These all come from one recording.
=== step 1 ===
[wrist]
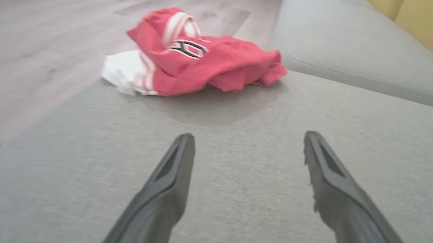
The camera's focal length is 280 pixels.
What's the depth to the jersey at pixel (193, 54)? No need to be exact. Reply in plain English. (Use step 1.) About 323 millimetres from the camera.
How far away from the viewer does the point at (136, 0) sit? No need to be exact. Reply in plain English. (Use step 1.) 2067 millimetres, roughly.
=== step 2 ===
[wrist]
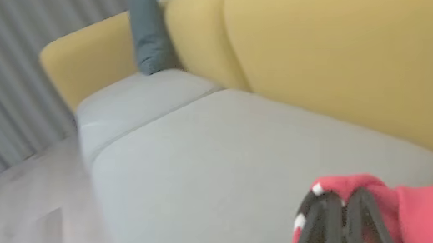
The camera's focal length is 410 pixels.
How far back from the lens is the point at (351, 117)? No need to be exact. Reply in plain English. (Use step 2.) Roughly 948 millimetres from the viewpoint.
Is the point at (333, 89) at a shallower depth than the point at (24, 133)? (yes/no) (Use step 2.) Yes
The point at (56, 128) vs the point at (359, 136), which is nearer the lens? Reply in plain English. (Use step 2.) The point at (359, 136) is the nearer one.
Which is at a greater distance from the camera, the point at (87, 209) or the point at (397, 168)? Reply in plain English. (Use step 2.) The point at (87, 209).
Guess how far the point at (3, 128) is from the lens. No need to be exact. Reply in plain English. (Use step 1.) That's 810 millimetres.
